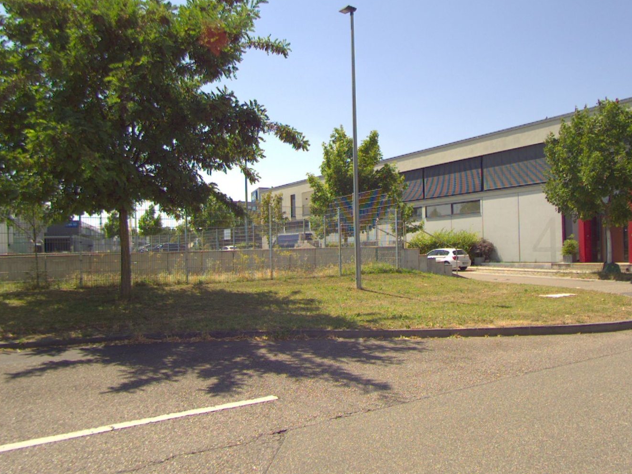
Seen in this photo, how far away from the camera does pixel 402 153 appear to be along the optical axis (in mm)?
41734

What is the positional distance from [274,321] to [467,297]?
569 centimetres

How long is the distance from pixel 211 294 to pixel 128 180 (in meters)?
2.84

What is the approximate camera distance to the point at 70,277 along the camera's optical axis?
420 inches

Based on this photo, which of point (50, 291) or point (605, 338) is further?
point (50, 291)

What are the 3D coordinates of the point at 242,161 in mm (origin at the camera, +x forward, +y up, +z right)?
(12263, 1903, -1935)

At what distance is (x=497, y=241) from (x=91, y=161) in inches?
1266

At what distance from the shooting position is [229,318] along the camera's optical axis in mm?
7918

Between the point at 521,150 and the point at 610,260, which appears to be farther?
the point at 521,150

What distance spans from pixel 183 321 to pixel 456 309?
16.8 feet

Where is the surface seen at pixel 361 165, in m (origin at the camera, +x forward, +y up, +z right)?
(20.12, 2.92, 1.93)

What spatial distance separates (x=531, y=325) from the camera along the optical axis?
830cm

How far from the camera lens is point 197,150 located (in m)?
10.8

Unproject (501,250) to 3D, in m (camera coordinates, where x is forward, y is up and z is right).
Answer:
(33.98, -0.92, 13.24)

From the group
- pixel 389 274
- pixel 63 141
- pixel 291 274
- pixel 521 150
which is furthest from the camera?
pixel 521 150

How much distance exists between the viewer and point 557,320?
8467 mm

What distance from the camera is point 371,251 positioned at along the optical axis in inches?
683

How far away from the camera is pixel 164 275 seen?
11.8 metres

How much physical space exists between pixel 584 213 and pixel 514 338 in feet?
63.2

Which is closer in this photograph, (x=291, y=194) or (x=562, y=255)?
(x=562, y=255)

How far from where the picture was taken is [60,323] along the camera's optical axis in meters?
7.08

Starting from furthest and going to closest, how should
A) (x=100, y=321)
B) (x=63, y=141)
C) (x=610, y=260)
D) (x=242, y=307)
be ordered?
(x=610, y=260) → (x=242, y=307) → (x=100, y=321) → (x=63, y=141)

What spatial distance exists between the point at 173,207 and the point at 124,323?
18.1 ft
